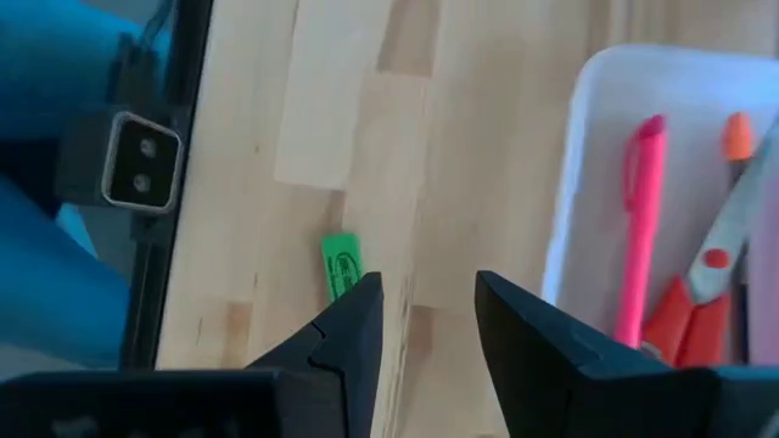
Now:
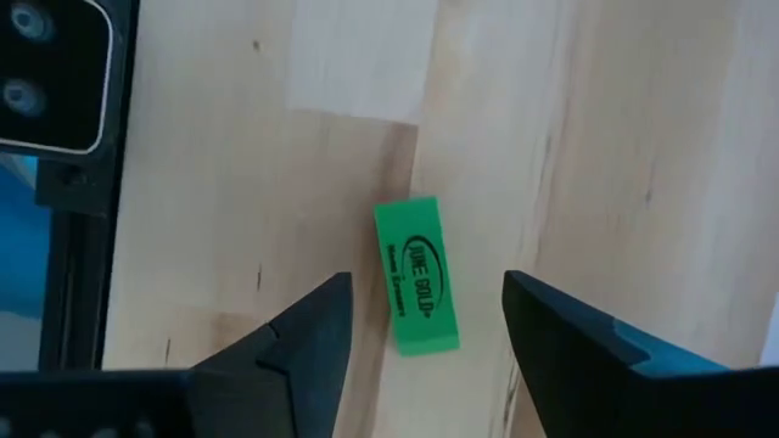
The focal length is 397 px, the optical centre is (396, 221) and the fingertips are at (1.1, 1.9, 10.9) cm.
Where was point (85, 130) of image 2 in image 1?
[164, 197]
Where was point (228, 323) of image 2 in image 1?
[237, 306]
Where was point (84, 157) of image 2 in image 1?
[161, 211]
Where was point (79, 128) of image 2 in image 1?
[161, 196]
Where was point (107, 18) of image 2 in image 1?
[179, 140]
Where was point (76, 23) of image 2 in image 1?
[165, 145]
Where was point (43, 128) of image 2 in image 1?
[144, 196]
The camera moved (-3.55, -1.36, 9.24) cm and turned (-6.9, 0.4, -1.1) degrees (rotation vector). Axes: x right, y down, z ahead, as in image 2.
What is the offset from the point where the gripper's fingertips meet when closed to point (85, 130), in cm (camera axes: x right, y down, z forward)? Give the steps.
Match in image 1: (164, 197)
Lens distortion: small
Without the rotation = (164, 197) rotated by (6.9, -0.4, 1.1) degrees = (158, 144)
Disparity in x = 158 - 85 = 73 px
Pixels from centre = 158 - 396 = -238 px
Depth = (focal length · move right - pixels from centre · move ahead) / disparity = (397 · (-3.55) - (-238) · 9.24) / 73 = (-1409.35 - (-2199.12)) / 73 = 789.77 / 73 = 10.8 cm
Right of the camera = (x - centre x) · depth / focal length = (85 - 396) · 10.8 / 397 = -8.5 cm
Down from the camera = (y - centre y) · depth / focal length = (130 - 221) · 10.8 / 397 = -2.5 cm
Offset = (right, down, depth) - fingertips = (-8.5, -2.5, 10.8) - (1.1, 1.9, 10.9) = (-9.6, -4.4, -0.1) cm
If I closed now, would that point be between the fingertips? no
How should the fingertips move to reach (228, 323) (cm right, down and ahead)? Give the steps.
Match in image 1: (237, 306)
Lens distortion: small
Without the rotation = (237, 306) rotated by (6.9, -0.4, 1.1) degrees = (236, 254)
Disparity in y = 254 - 323 = -69 px
Pixels from centre = 254 - 221 = 33 px
Depth = (focal length · move down - pixels from centre · move ahead) / disparity = (397 · (-1.36) - 33 · 9.24) / (-69) = (-539.92 - 304.92) / (-69) = -844.84 / (-69) = 12.2 cm
Right of the camera = (x - centre x) · depth / focal length = (228 - 396) · 12.2 / 397 = -5.2 cm
Down from the camera = (y - centre y) · depth / focal length = (323 - 221) · 12.2 / 397 = 3.1 cm
Offset = (right, down, depth) - fingertips = (-5.2, 3.1, 12.2) - (1.1, 1.9, 10.9) = (-6.3, 1.2, 1.3) cm
If I closed now, would that point be between the fingertips? no
